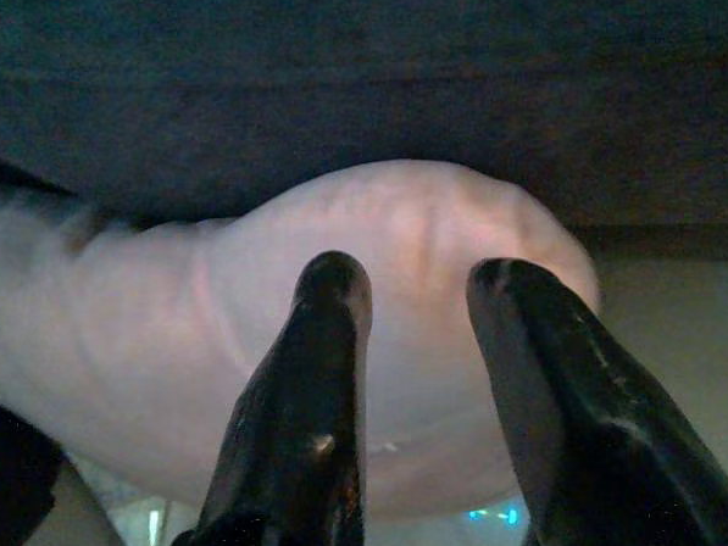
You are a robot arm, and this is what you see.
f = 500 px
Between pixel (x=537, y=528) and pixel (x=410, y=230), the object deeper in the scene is pixel (x=410, y=230).
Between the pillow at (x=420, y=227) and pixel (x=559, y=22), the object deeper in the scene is the pillow at (x=420, y=227).
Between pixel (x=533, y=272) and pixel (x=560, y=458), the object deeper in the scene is pixel (x=533, y=272).
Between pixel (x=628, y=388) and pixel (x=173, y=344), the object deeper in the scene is pixel (x=173, y=344).
